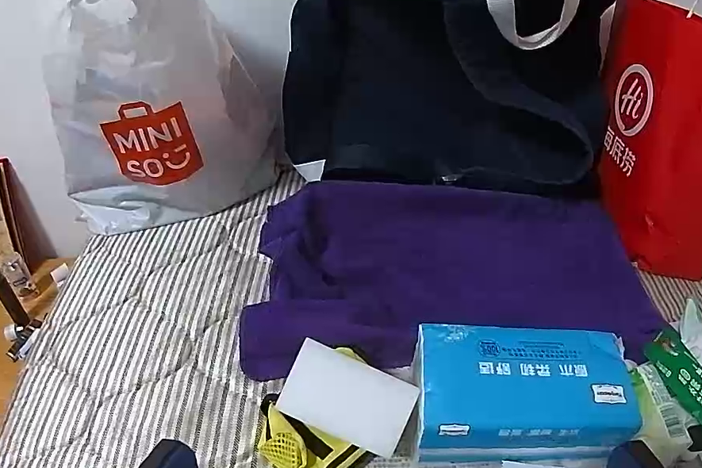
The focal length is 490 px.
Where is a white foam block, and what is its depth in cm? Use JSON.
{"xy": [333, 392], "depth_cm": 29.4}
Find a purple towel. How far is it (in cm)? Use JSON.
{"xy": [369, 259], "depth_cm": 45.5}
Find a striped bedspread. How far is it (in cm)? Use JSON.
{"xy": [135, 360], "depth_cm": 37.2}
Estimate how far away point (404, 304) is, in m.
0.426
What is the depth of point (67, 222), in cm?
66.7
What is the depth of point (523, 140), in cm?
53.0
